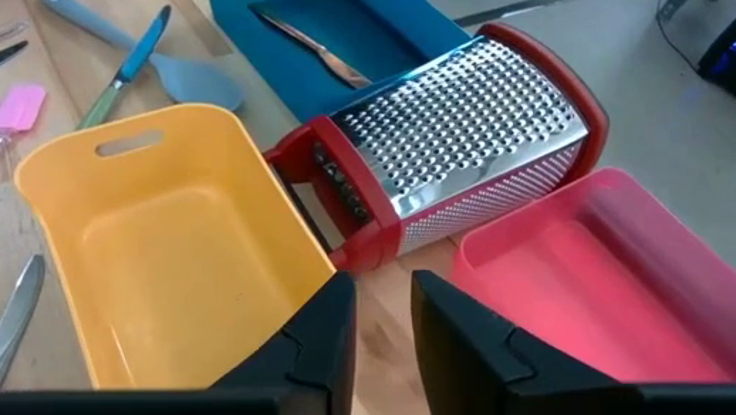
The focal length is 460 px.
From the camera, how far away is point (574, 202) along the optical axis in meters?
0.405

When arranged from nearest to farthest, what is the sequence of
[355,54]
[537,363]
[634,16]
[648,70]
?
1. [537,363]
2. [355,54]
3. [648,70]
4. [634,16]

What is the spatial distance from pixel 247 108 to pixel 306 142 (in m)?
0.129

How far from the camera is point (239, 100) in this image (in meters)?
0.424

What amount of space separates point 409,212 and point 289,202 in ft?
0.263

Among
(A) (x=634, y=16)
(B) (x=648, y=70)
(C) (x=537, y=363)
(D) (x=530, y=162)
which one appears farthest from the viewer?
(A) (x=634, y=16)

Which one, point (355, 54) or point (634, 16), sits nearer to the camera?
point (355, 54)

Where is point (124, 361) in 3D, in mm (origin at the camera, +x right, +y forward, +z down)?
(-157, 288, 99)

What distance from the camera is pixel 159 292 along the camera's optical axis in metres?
0.319

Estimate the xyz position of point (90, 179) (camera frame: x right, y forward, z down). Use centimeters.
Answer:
(-19.5, 31.5, -1.9)

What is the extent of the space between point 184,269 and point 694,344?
0.406m

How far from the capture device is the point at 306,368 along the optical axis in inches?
2.46

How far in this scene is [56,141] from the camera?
28.4 centimetres

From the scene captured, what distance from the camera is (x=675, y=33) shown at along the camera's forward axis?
2.528 metres

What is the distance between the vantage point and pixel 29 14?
466 mm

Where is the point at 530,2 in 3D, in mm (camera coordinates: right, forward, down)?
(850, 2476, -1077)

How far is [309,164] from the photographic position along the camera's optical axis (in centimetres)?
37.3

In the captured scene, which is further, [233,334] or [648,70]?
[648,70]

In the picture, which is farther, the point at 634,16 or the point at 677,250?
the point at 634,16

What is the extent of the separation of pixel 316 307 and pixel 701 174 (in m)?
2.257

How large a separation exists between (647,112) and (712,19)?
111.2 cm

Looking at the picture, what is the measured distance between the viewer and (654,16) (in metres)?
2.627

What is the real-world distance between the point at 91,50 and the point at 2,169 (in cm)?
16.3
